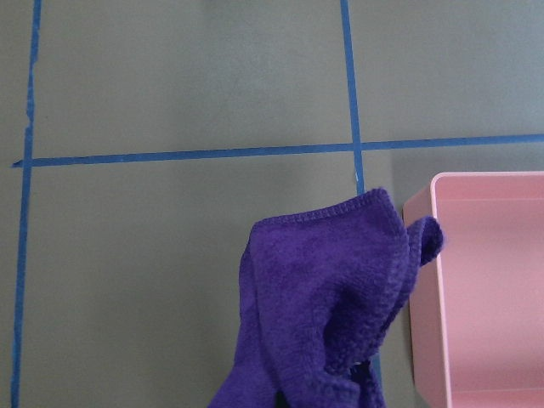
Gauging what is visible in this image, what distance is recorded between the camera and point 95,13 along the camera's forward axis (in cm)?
50.9

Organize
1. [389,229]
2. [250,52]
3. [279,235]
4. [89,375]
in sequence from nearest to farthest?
[389,229] < [279,235] < [89,375] < [250,52]

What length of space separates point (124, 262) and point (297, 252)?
344 mm

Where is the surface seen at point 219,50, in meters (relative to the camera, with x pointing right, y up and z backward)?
(-0.069, 0.196, -0.507)

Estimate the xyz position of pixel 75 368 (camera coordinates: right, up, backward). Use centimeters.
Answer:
(-22.3, -18.7, -44.1)

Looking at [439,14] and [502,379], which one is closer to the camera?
[502,379]

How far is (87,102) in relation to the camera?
49.1cm

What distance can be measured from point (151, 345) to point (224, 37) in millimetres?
389

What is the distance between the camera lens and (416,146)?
0.49 m

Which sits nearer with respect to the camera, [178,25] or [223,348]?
[223,348]

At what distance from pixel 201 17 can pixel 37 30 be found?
0.693 ft

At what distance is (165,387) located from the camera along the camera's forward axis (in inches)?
17.38

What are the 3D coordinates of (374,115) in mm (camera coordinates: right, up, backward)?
(129, 111, -500)

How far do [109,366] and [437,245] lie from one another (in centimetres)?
40.5

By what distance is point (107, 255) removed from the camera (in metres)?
0.46

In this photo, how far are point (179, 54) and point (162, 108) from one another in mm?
75

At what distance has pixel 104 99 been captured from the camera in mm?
492

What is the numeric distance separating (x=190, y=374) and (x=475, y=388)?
32.4 cm

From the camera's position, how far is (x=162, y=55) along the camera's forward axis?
50.3cm

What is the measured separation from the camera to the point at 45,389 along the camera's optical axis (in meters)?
0.44

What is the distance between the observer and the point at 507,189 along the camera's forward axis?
0.44 m

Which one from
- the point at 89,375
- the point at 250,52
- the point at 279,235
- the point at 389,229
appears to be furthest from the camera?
the point at 250,52

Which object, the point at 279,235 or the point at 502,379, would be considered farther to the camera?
the point at 502,379
